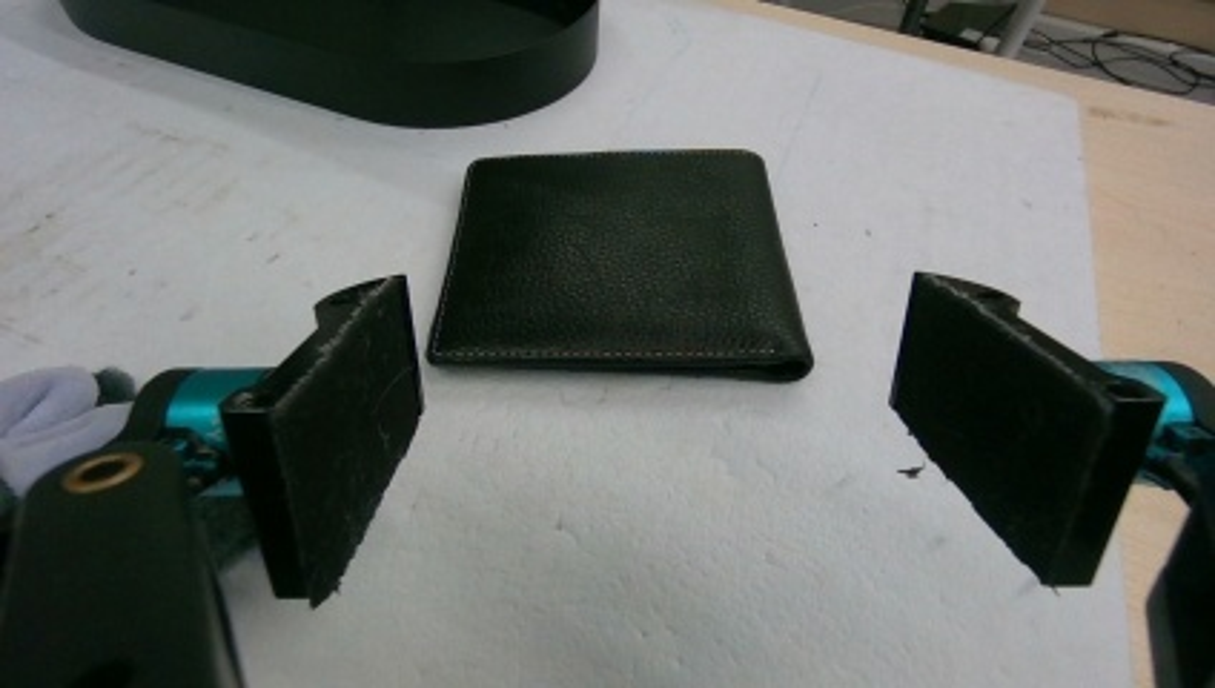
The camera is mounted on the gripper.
Please work out how wide the black grained-leather wallet is. [cm] Round it. Tell me briefly.
Best guess: 11cm.
What's the distance to the black grained-leather wallet from the camera position? [cm] Round it. Tell me briefly.
20cm, roughly.
